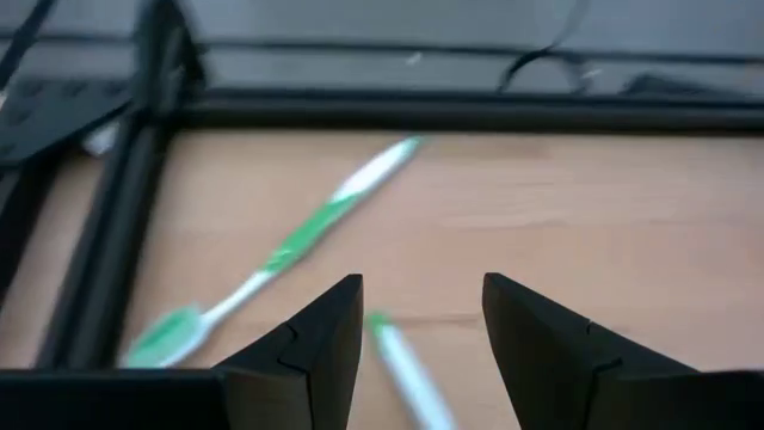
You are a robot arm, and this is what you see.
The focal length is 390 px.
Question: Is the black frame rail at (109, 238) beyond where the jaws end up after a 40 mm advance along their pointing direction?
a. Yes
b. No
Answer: a. Yes

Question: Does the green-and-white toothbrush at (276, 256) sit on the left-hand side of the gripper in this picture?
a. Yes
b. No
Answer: a. Yes

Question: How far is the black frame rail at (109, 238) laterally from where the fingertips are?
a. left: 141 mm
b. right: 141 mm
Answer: a. left: 141 mm

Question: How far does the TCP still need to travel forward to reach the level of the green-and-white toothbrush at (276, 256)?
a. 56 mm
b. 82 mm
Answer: b. 82 mm

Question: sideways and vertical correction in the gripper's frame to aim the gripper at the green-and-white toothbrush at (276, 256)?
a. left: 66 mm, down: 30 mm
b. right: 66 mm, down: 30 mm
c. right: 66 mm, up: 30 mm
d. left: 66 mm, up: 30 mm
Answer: a. left: 66 mm, down: 30 mm

